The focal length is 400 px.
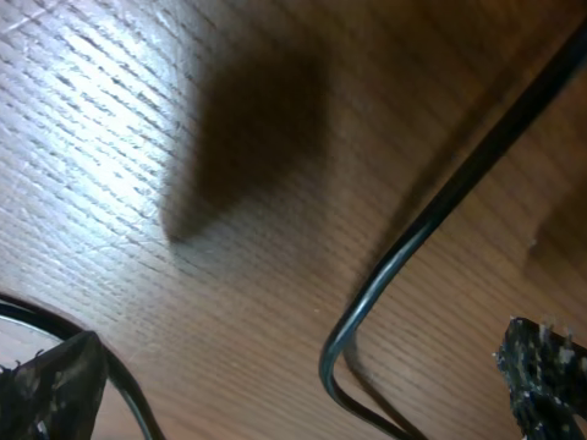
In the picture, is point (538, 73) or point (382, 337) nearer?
point (538, 73)

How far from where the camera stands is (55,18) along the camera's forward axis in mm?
80

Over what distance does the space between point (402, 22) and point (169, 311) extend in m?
0.108

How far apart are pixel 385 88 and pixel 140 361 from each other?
0.131m

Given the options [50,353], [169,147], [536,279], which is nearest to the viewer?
[50,353]

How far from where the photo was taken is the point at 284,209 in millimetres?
106

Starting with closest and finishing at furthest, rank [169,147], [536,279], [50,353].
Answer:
1. [50,353]
2. [169,147]
3. [536,279]

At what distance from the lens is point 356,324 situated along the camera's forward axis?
0.128 meters

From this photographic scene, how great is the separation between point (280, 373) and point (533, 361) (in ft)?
0.312

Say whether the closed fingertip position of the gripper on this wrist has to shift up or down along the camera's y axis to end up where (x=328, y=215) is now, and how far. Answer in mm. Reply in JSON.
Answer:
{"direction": "up", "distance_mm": 36}

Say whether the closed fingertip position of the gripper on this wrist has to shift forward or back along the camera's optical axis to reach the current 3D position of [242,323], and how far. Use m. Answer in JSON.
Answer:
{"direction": "forward", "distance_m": 0.040}

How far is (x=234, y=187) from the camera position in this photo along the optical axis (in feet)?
0.336

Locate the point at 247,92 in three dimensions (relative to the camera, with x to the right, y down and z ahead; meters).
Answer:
(-0.010, -0.028, 0.088)

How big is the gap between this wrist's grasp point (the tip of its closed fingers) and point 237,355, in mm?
57

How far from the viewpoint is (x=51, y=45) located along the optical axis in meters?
0.083

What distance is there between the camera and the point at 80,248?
11.7 cm

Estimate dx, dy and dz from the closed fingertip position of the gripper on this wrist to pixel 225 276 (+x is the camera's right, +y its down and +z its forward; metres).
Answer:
(-0.020, -0.017, 0.027)

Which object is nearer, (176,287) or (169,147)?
(169,147)

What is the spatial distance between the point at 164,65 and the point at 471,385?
6.03 inches

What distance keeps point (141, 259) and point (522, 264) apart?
4.43 inches

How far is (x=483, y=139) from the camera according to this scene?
9.2cm

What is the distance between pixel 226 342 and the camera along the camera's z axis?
141 mm

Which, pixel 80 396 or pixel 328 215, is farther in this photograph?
pixel 328 215

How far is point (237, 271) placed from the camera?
0.120 metres

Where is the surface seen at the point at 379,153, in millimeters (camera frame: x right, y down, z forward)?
(21, -16, 96)

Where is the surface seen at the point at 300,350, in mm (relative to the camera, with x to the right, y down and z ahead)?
(2, 47, 143)
